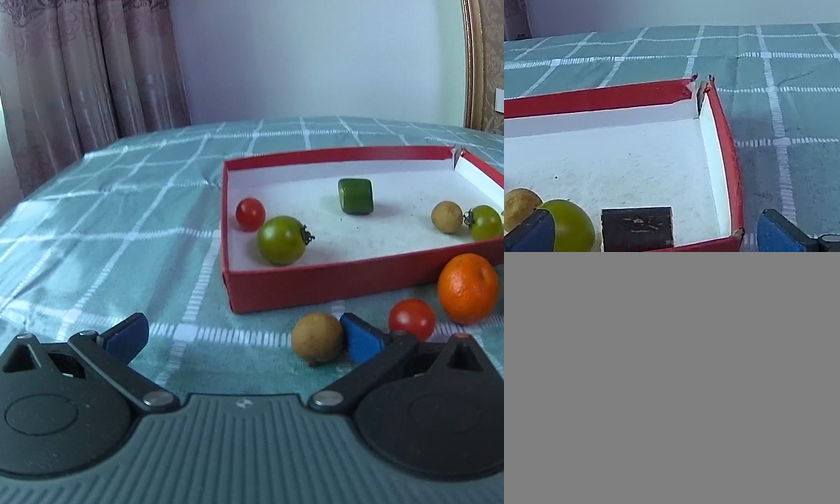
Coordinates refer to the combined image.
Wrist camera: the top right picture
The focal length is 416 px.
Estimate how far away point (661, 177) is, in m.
0.280
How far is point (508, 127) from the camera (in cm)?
35.3
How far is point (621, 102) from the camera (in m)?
0.348
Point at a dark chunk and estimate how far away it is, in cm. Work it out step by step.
Position in the image: (637, 229)
Edge pixels: (601, 232), (672, 228)
Size in the image = sqrt((672 - 601)^2 + (232 - 228)^2) = 71 px
Actual size ≈ 3.3 cm
Depth = focal length * actual size / size in the image = 416 * 3.3 / 71 = 19.3 cm
